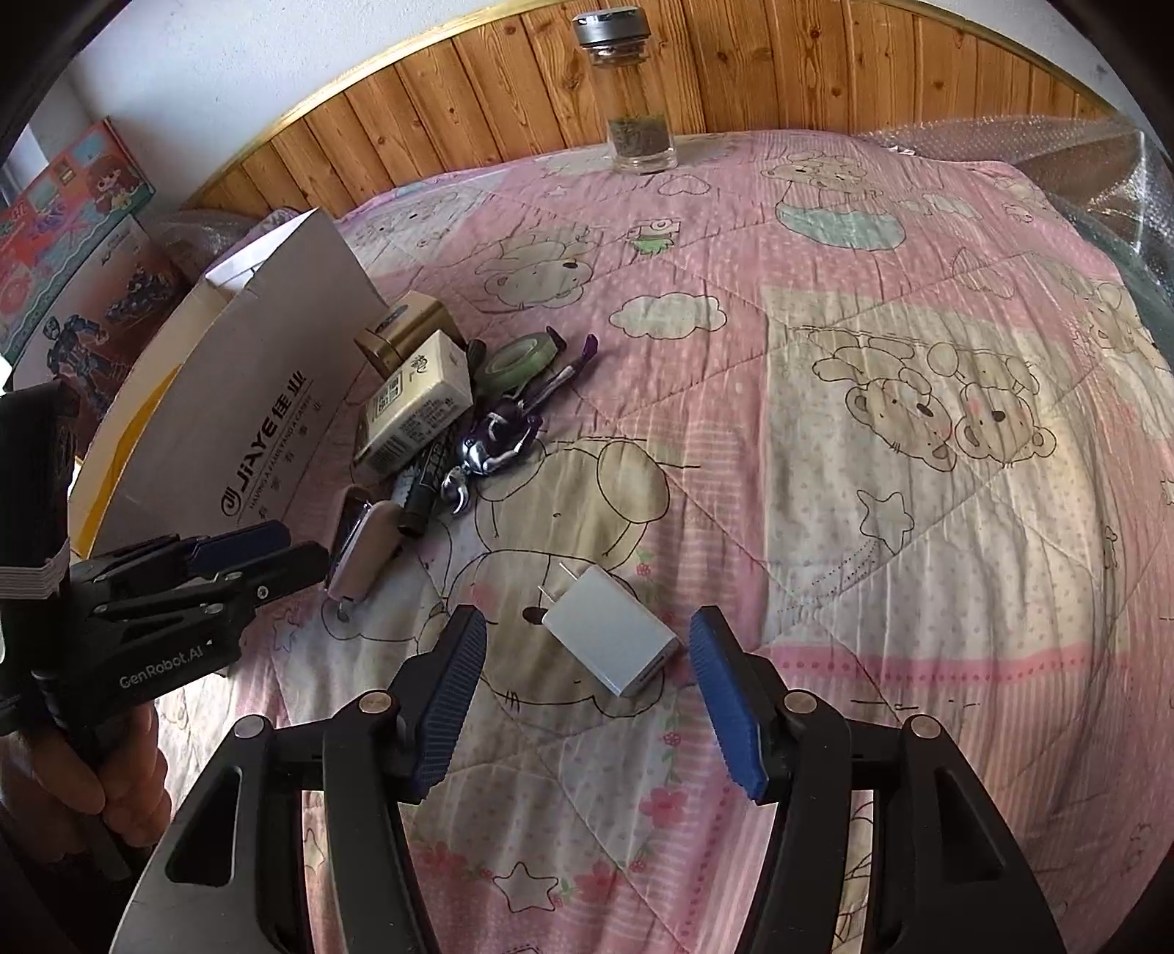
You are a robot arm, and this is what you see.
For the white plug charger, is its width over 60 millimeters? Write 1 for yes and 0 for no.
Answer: 0
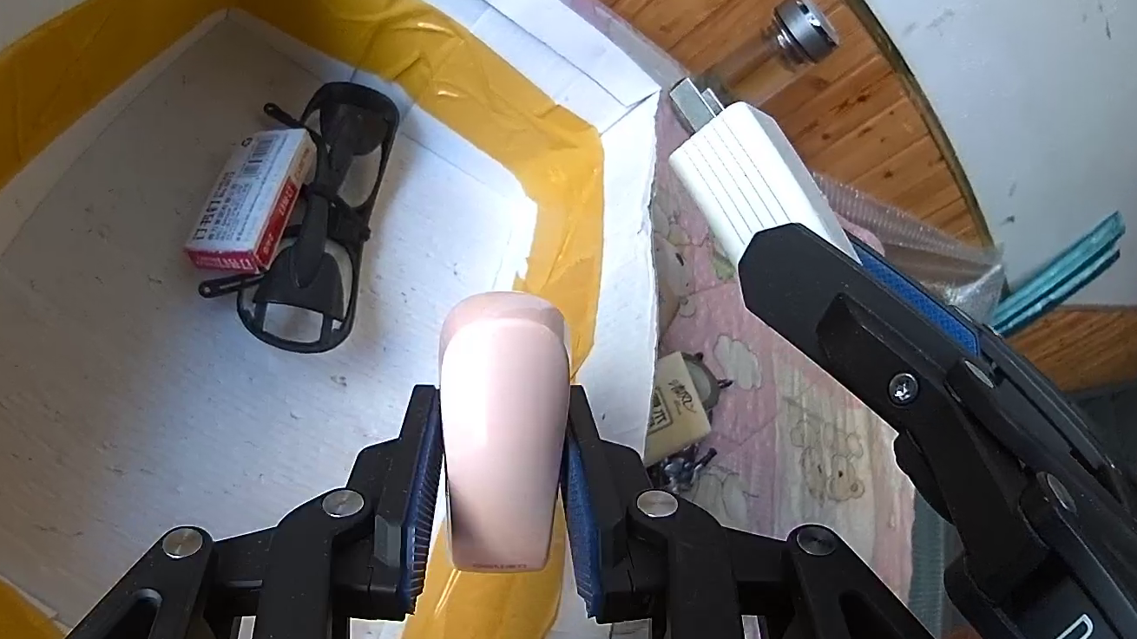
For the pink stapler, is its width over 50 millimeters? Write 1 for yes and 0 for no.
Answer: 0
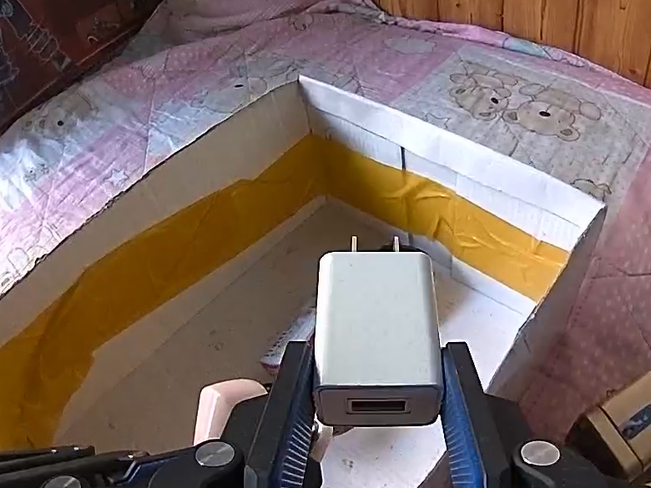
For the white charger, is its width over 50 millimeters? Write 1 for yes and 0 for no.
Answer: 0
